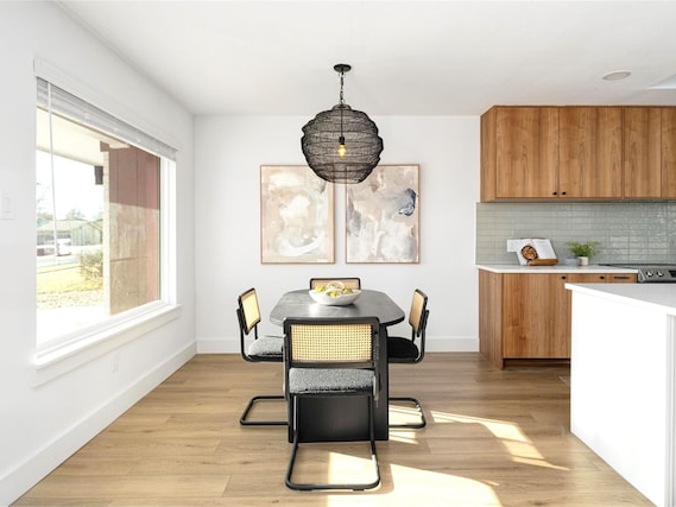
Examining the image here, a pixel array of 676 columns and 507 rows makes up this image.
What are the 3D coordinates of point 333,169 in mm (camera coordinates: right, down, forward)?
(-32, -559, 3074)

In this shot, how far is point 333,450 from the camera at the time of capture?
257 cm

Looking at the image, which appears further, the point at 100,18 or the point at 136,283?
the point at 136,283

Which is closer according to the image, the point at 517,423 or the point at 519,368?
the point at 517,423

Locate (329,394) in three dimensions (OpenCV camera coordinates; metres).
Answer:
(-0.04, 0.69, 2.26)

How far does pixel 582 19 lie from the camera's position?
8.66 ft

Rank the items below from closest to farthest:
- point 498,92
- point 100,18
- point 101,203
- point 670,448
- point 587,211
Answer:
point 670,448, point 100,18, point 101,203, point 498,92, point 587,211

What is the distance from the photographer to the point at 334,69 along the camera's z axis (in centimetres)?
336

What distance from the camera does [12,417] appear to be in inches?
82.3

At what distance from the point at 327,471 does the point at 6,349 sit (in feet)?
5.23

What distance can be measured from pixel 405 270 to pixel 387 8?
2.73 m

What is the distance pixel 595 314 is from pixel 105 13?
10.3ft

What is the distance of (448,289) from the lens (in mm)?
4787

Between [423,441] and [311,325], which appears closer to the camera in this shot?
[311,325]

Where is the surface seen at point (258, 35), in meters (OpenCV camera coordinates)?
(-0.48, -1.33, 2.82)

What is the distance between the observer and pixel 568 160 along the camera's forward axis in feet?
14.3

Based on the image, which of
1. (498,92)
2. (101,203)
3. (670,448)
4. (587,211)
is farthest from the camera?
(587,211)

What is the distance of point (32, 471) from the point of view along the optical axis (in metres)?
2.20

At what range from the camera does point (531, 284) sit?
4123 millimetres

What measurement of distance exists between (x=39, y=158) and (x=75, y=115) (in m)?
0.37

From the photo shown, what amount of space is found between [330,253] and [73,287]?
8.07 feet

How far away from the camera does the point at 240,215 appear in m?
4.74

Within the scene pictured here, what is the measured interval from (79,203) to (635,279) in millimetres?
4478
